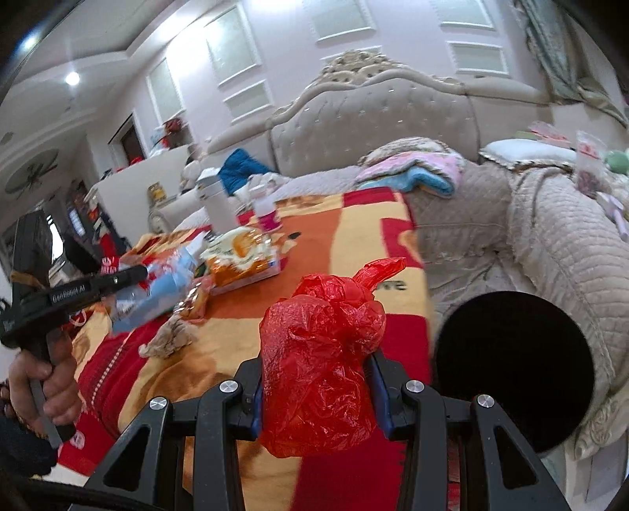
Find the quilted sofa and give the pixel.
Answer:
(550, 244)

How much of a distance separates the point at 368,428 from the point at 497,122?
1887 millimetres

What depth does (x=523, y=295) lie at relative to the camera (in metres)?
0.213

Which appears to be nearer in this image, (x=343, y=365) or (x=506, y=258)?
(x=343, y=365)

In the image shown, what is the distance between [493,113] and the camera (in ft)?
3.303

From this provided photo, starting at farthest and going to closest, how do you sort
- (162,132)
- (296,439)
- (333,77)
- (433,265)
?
(162,132), (333,77), (433,265), (296,439)

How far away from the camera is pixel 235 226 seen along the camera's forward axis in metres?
0.562

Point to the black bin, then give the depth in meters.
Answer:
(515,365), 0.234 meters

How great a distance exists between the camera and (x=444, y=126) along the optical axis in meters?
1.157

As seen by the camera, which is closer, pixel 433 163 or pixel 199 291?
pixel 199 291

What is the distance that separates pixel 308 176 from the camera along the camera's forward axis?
1413 mm

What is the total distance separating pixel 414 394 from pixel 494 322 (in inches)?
9.93

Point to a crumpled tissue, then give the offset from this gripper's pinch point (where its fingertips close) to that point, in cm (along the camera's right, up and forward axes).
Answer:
(169, 337), offset (-19.2, -4.0, 13.9)

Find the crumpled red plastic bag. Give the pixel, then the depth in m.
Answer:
[322, 358], 0.087 m

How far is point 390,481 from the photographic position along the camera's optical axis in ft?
0.375

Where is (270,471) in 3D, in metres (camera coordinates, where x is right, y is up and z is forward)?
(-0.034, -0.141, 0.135)

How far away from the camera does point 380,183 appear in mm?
974

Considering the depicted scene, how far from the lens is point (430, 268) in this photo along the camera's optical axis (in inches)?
41.86

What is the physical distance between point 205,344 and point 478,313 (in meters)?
0.338

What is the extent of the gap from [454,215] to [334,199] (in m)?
0.653

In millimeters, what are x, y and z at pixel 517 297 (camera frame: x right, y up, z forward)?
(243, -22, 218)
